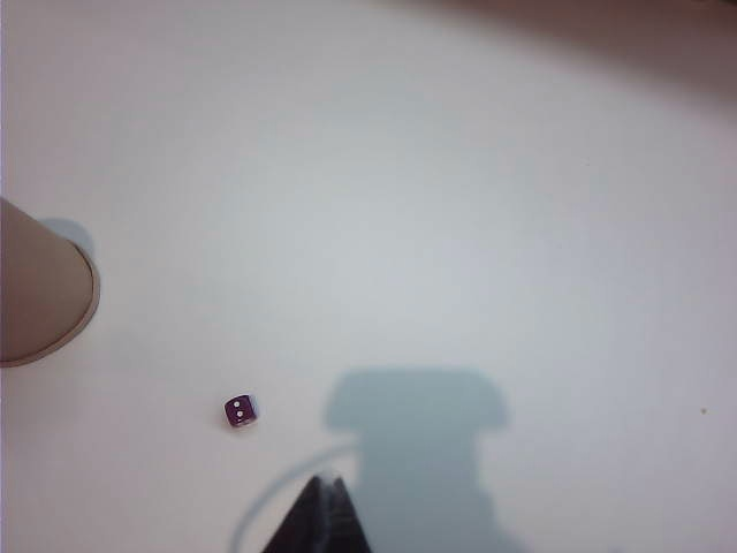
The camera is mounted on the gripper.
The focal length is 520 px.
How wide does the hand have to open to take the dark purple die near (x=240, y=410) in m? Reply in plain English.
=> Something like 0.014 metres.
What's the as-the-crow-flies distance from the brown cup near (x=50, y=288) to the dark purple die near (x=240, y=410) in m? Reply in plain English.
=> Estimated: 0.106 metres.
